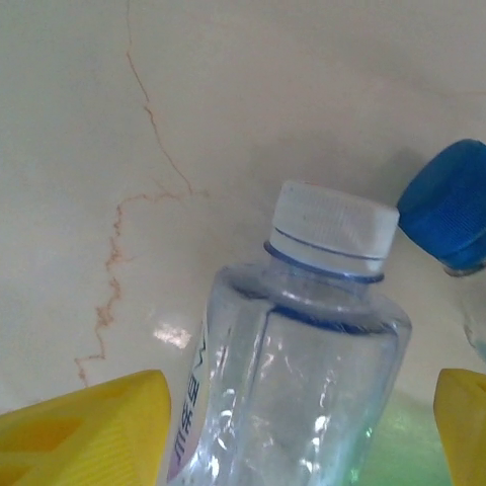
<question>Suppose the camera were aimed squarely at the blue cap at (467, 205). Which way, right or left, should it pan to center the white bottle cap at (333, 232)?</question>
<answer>left</answer>
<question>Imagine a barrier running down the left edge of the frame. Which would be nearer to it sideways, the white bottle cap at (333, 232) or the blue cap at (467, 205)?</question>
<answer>the white bottle cap</answer>
